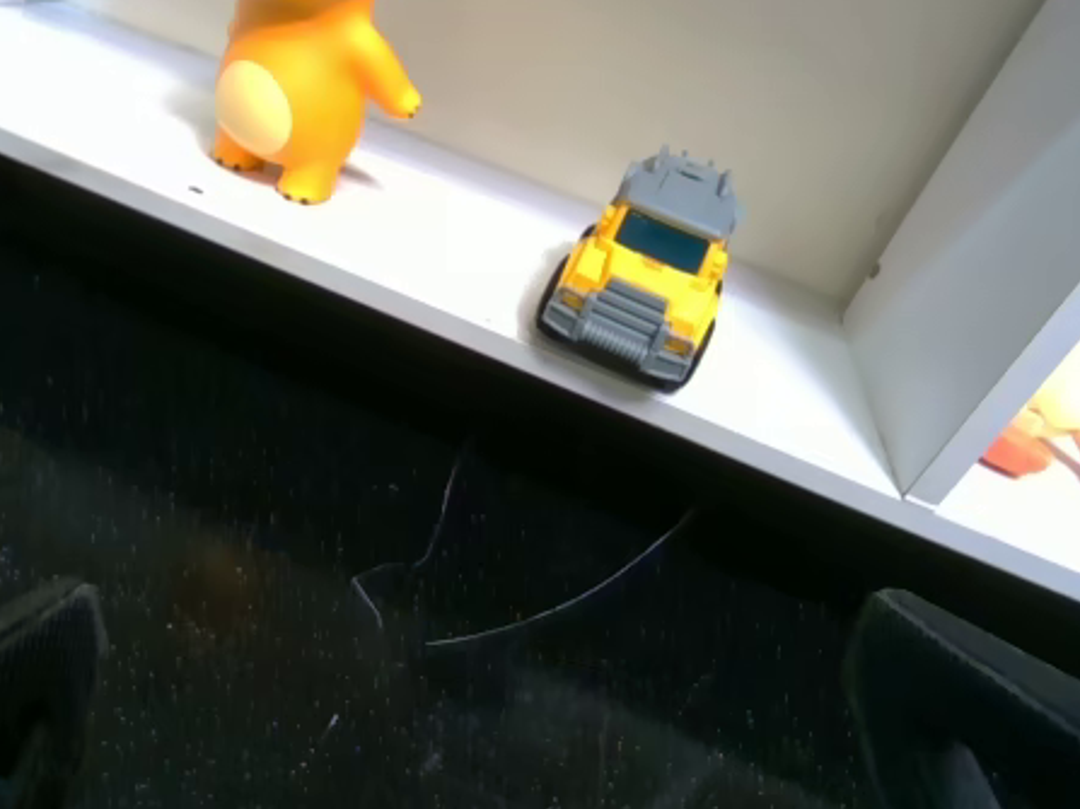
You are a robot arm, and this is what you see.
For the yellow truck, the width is five centimetres.
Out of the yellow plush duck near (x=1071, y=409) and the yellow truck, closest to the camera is the yellow truck.
